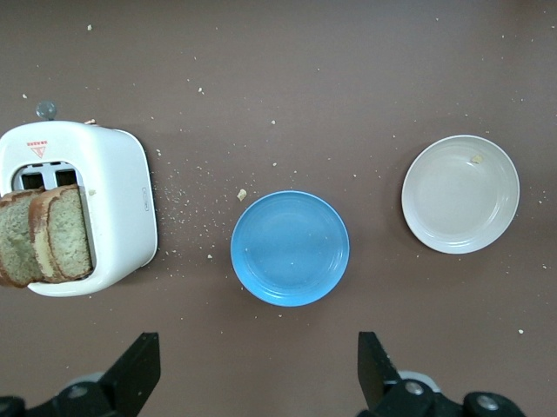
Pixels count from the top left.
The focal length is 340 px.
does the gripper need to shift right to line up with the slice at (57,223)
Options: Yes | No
No
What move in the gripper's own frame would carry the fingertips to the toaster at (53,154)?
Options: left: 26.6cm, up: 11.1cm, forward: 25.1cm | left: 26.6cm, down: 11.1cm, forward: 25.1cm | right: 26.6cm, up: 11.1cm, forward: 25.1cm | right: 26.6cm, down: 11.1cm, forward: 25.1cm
left: 26.6cm, up: 11.1cm, forward: 25.1cm
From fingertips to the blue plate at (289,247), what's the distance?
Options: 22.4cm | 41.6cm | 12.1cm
41.6cm
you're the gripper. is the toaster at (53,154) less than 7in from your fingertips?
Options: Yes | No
No
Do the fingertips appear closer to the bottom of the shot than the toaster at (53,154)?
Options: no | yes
yes
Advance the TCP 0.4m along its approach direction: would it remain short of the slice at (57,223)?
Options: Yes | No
No
